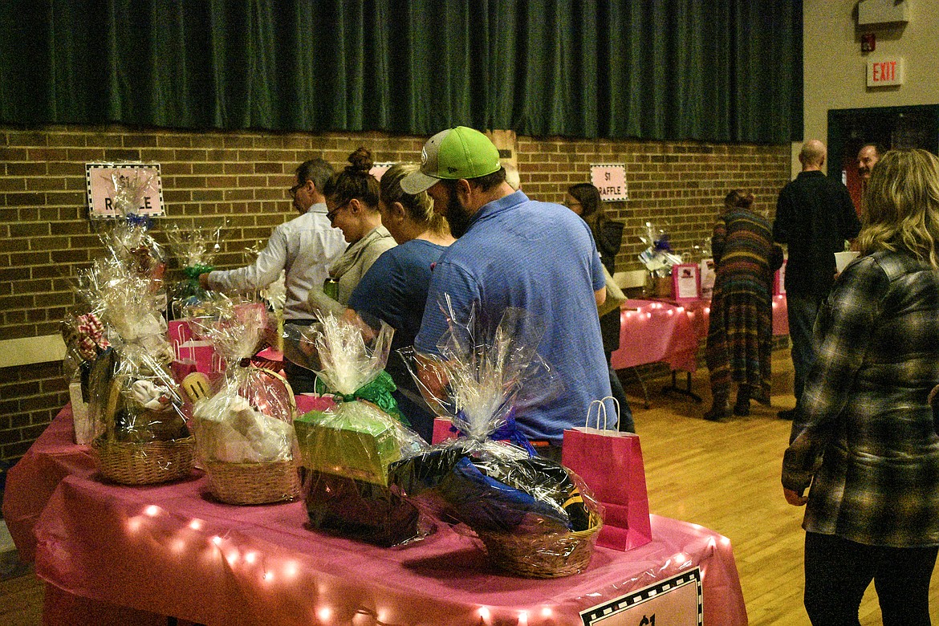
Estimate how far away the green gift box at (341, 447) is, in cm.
185.1
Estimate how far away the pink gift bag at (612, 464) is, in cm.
178.0
